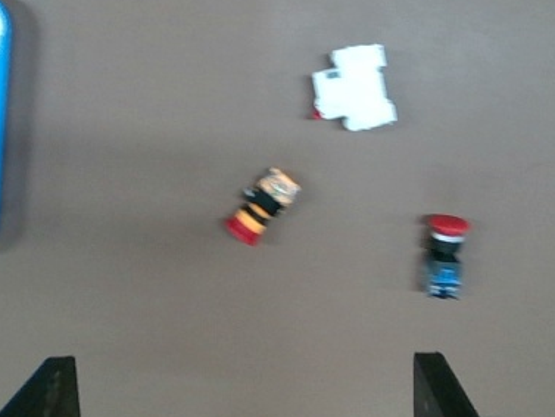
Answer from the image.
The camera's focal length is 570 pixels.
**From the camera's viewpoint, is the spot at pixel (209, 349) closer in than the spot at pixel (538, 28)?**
no

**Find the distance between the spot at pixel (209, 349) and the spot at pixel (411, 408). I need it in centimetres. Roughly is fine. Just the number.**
23

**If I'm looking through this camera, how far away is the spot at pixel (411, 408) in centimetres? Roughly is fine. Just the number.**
63

